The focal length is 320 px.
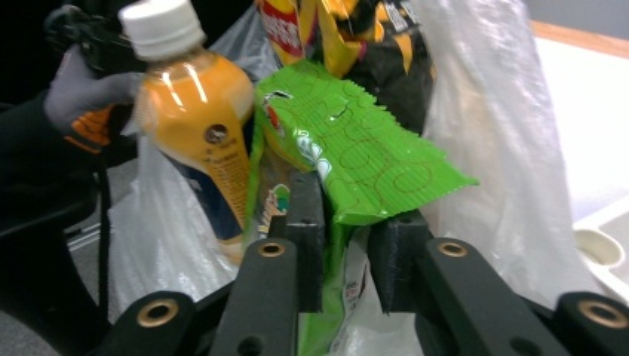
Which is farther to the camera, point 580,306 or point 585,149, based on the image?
point 585,149

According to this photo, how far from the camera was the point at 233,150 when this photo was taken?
0.533ft

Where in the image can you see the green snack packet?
(356, 156)

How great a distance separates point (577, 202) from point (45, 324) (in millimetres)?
531

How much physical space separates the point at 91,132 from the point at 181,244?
0.13 m

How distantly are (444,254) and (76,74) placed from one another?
29.0 cm

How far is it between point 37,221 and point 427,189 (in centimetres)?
35.3

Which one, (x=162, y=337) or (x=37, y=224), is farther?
(x=37, y=224)

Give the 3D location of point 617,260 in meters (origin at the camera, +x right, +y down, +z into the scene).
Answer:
(0.106, 0.029, 0.112)

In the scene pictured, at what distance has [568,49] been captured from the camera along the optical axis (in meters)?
0.38

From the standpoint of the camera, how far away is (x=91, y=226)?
1127 mm

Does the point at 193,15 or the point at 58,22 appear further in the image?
the point at 58,22

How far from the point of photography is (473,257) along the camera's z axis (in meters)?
0.07

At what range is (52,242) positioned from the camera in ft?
1.07

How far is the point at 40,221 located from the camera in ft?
0.96

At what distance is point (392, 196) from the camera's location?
83mm

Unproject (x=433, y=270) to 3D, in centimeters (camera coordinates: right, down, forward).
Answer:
(2.5, 1.9, 6.6)

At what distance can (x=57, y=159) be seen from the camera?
0.28 metres
